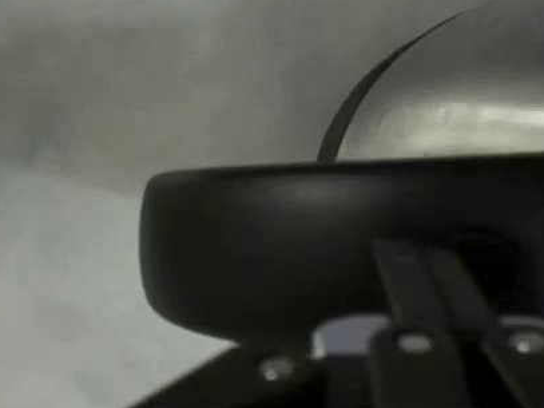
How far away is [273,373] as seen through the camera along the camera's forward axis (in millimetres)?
119

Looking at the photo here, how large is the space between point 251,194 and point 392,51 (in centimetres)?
22.8

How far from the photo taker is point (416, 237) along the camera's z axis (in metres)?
0.169

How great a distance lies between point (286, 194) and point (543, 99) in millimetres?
85

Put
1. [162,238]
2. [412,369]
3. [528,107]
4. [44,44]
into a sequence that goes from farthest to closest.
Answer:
[44,44] > [528,107] > [162,238] > [412,369]

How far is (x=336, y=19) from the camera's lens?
0.389 m

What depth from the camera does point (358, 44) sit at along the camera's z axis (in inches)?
15.35

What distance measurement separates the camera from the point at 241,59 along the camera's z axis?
0.386 meters

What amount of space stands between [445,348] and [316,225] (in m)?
0.051

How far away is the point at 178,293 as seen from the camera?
0.185m

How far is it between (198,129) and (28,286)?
0.300ft

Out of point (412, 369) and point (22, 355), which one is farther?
point (22, 355)

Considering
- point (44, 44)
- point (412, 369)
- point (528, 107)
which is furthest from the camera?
point (44, 44)

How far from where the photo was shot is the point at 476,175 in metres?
0.169

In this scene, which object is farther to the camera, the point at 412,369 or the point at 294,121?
the point at 294,121

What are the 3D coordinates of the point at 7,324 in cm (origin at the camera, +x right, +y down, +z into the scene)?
(-10.4, 4.7, 38.5)

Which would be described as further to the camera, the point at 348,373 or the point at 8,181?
the point at 8,181

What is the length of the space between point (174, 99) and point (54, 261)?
80 mm

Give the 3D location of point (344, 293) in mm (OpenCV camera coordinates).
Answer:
(13, 16, 174)

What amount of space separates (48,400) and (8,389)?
0.054 feet

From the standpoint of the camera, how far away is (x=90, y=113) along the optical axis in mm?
382

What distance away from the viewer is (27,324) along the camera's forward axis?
1.264 ft

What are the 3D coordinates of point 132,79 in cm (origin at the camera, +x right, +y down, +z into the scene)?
(-5.5, -4.9, 38.3)
